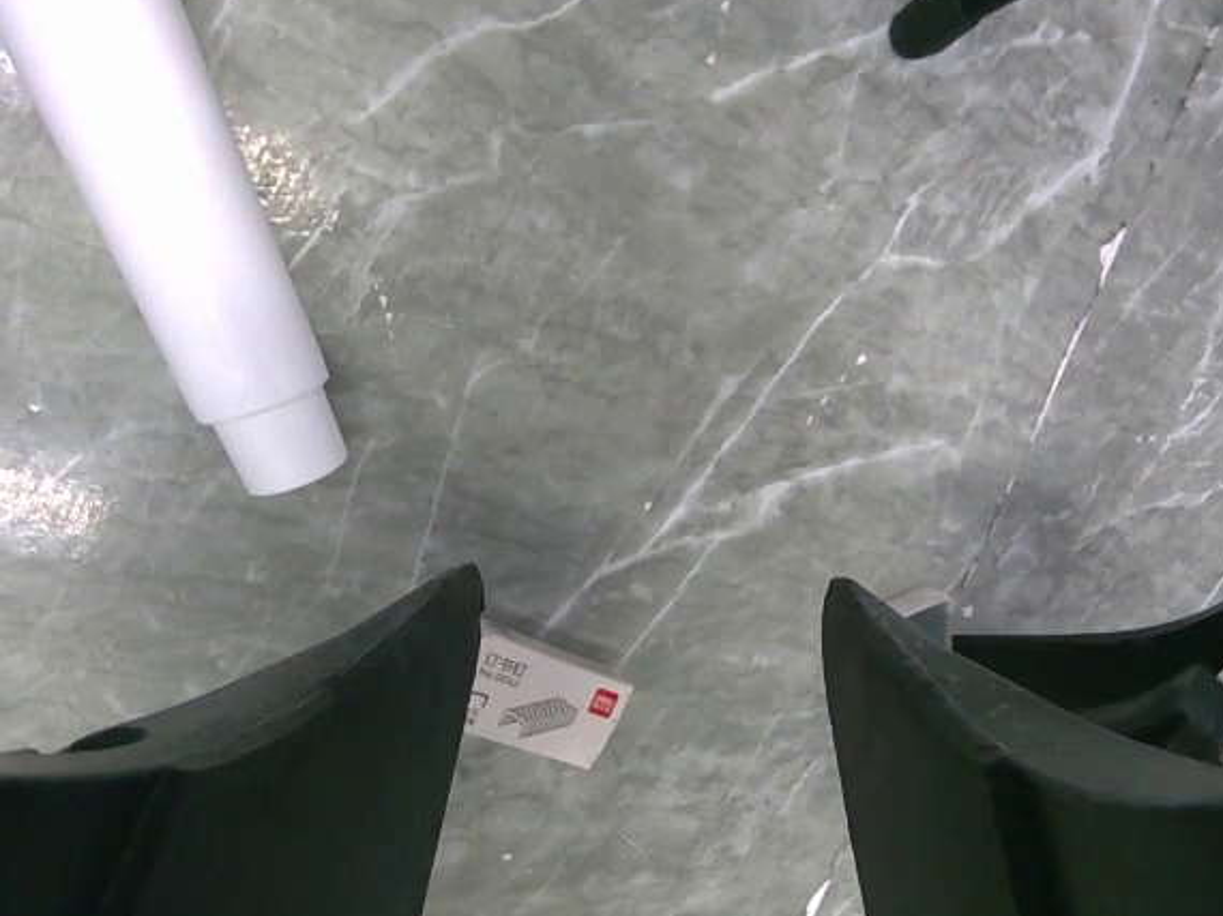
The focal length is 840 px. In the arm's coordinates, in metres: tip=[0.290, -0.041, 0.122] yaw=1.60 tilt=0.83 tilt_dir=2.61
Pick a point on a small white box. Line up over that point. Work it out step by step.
Small white box: pixel (541, 700)
Going straight down, the gripper lands at: (475, 480)
Error right in the picture: about 0.013 m
Error up in the picture: about -0.065 m
Picture right, in the arm's axes = (cos(yaw), sin(yaw)) = (cos(1.60), sin(1.60)) = (-0.029, 1.000)
Picture up, in the arm's axes = (-sin(yaw), cos(yaw)) = (-1.000, -0.029)
Move = error right * picture right + error up * picture up = 0.013 * (-0.029, 1.000) + (-0.065) * (-1.000, -0.029) = (0.065, 0.015) m
New position = tip + move = (0.290, -0.041) + (0.065, 0.015) = (0.355, -0.026) m
Distance to move = sqrt(0.065^2 + 0.015^2) = 0.067 m
Lined up to begin with (within 0.02 m)? 0.067 >= 0.02, so no
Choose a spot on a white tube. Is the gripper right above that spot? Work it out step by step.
White tube: pixel (97, 39)
Going straight down, the gripper lands at: (475, 480)
Error right in the picture: about -0.077 m
Error up in the picture: about 0.099 m
Picture right, in the arm's axes = (cos(yaw), sin(yaw)) = (cos(1.60), sin(1.60)) = (-0.029, 1.000)
Picture up, in the arm's axes = (-sin(yaw), cos(yaw)) = (-1.000, -0.029)
Move = error right * picture right + error up * picture up = -0.077 * (-0.029, 1.000) + 0.099 * (-1.000, -0.029) = (-0.097, -0.080) m
New position = tip + move = (0.290, -0.041) + (-0.097, -0.080) = (0.193, -0.121) m
Distance to move = sqrt((-0.097)^2 + (-0.080)^2) = 0.126 m
Lined up (within 0.02 m)? 0.126 >= 0.02, so no
